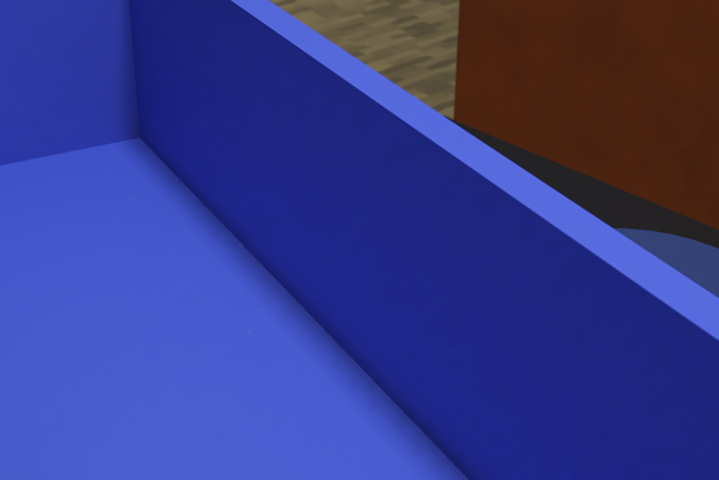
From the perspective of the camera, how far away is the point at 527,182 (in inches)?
9.56

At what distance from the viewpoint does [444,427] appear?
0.928 ft

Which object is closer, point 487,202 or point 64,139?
point 487,202

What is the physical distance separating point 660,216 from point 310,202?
0.421 feet

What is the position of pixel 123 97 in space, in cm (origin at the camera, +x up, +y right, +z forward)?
(4.7, -7.8, 42.4)

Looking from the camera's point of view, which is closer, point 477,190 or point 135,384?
point 477,190

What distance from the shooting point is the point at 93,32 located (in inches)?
16.13

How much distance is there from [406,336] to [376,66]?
195.7 centimetres

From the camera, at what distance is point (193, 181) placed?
39.5 cm

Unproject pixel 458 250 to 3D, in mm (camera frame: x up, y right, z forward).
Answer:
(-2, 20, 260)

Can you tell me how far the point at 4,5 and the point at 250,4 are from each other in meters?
0.100

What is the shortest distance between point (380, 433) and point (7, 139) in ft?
0.602

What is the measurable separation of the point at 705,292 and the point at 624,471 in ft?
0.124

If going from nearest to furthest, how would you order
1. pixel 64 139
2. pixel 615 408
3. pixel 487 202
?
1. pixel 615 408
2. pixel 487 202
3. pixel 64 139

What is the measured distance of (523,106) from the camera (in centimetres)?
77.2

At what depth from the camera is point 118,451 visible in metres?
0.285

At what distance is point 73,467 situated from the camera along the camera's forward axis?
28.0 cm

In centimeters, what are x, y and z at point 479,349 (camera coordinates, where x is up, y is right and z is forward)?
(-2.2, 2.4, 26.1)

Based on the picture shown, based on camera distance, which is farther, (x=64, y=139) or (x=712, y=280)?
(x=64, y=139)

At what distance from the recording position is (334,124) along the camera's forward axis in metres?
0.298

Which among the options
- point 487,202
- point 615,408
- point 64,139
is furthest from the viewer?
point 64,139

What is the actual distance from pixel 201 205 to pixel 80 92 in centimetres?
6.2

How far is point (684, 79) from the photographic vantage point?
0.680 metres
